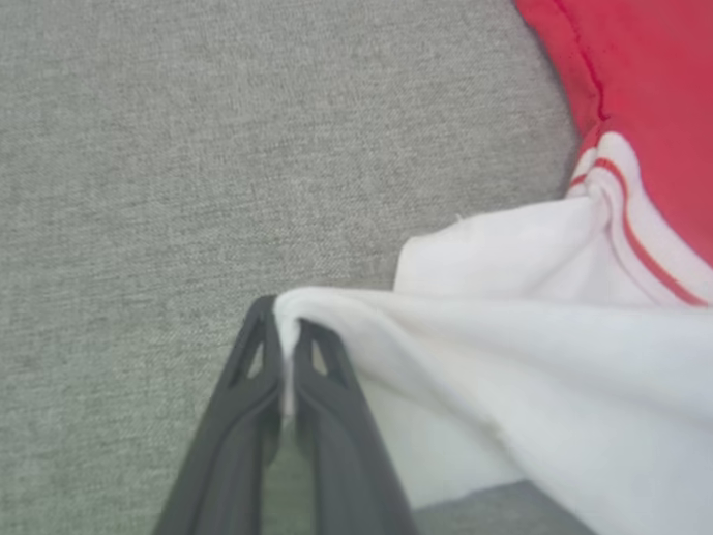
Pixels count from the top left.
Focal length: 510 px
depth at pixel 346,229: 0.13 m
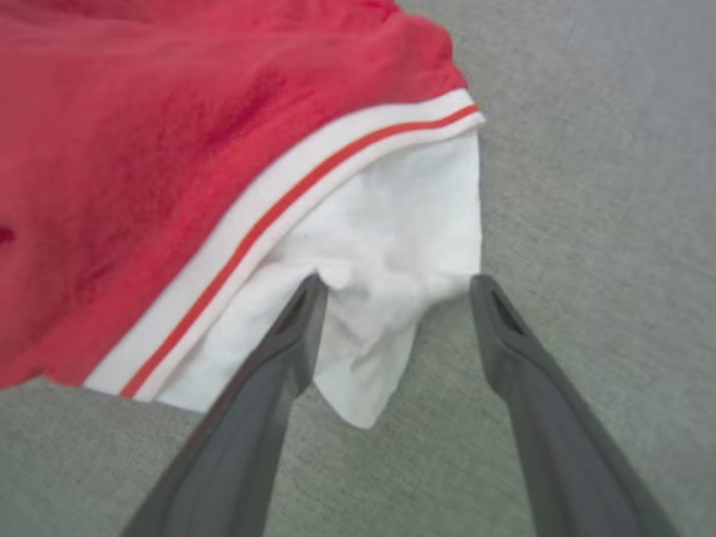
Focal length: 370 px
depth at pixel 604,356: 0.13 m
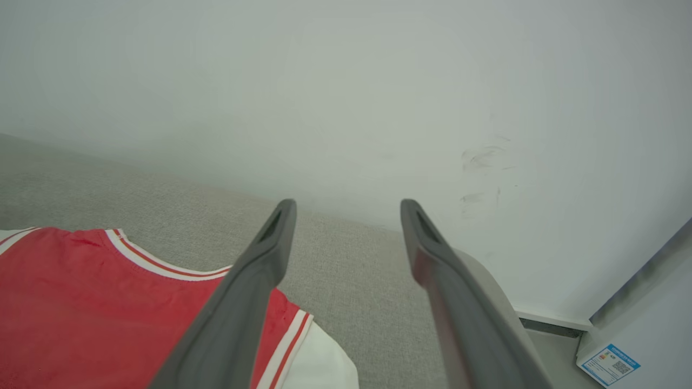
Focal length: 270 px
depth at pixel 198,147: 0.59 m
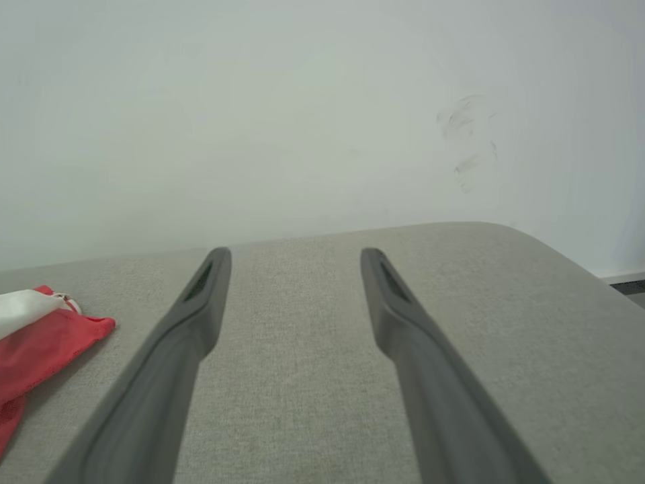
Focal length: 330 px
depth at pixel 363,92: 0.56 m
